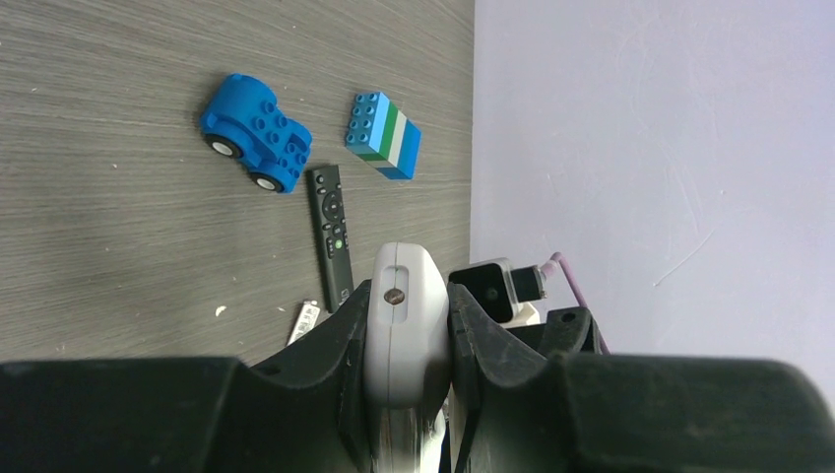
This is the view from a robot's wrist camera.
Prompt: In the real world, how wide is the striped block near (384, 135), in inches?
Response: Roughly 2.9 in

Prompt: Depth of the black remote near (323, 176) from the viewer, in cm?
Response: Roughly 41.8 cm

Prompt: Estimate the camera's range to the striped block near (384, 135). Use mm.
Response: Roughly 471 mm

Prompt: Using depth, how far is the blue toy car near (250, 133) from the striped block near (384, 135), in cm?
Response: Roughly 18.2 cm

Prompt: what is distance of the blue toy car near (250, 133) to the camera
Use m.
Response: Roughly 0.314 m

